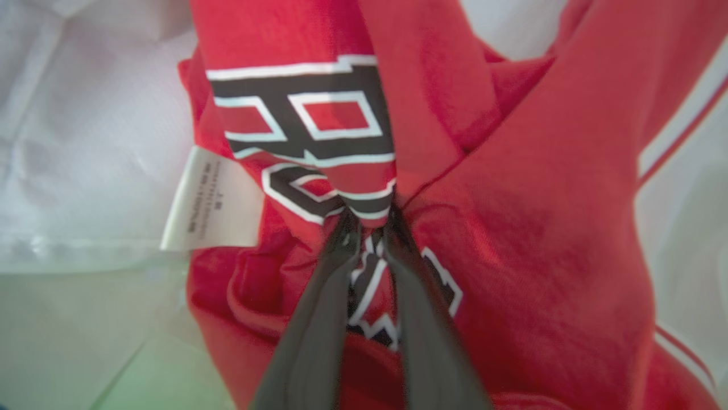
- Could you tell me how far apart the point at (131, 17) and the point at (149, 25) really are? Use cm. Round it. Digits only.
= 1
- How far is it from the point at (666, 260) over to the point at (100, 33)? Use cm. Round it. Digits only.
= 44
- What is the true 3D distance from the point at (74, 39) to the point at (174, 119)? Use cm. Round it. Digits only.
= 8
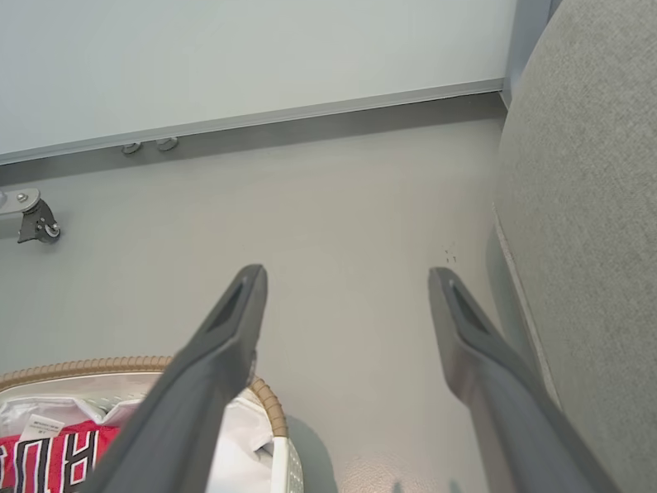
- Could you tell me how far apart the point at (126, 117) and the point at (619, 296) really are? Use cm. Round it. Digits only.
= 66
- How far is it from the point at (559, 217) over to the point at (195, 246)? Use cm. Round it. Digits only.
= 48
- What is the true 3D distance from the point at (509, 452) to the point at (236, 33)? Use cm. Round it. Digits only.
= 57
